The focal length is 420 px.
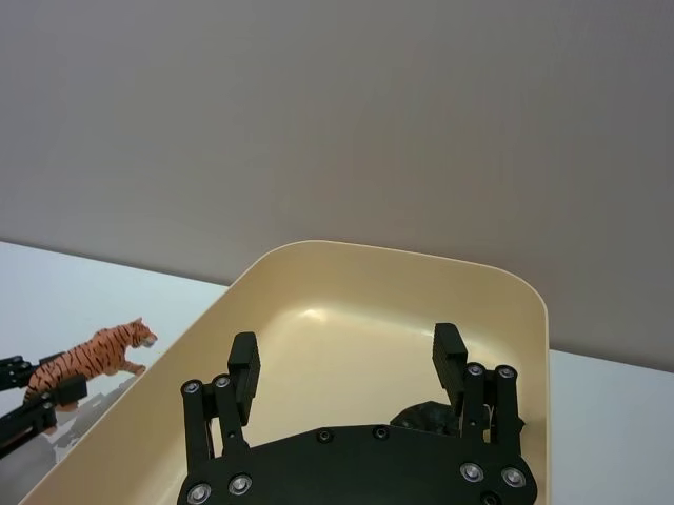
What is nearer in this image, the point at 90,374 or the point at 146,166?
the point at 90,374

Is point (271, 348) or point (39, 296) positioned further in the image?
point (39, 296)

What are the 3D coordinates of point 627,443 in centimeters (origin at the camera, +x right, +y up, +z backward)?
(20.4, -13.4, -28.8)

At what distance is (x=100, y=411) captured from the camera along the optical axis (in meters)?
0.359

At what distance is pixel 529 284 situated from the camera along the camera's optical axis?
0.307m

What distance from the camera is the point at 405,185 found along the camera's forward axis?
0.324 metres

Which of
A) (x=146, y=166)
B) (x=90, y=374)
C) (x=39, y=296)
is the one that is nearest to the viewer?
(x=90, y=374)

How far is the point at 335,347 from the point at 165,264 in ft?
0.849

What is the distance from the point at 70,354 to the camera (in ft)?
1.019

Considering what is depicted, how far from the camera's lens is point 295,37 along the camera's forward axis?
11.20 inches

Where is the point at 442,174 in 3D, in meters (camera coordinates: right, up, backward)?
(0.079, 0.058, -0.306)

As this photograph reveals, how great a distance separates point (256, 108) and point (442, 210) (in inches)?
6.66

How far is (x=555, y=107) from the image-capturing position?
9.87 inches

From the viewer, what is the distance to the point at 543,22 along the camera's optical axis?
0.227m

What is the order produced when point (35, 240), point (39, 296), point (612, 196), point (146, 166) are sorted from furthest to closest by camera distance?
1. point (35, 240)
2. point (39, 296)
3. point (146, 166)
4. point (612, 196)

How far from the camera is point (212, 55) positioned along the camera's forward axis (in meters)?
0.316

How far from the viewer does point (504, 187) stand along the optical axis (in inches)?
11.57

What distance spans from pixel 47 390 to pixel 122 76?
263mm

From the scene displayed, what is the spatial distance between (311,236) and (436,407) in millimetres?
189

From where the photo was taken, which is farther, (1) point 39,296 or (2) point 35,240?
(2) point 35,240

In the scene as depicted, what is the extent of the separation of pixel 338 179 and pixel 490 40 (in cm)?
14.9

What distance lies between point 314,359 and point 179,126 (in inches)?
9.59

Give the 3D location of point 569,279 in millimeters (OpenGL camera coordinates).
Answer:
(181, -21, -319)
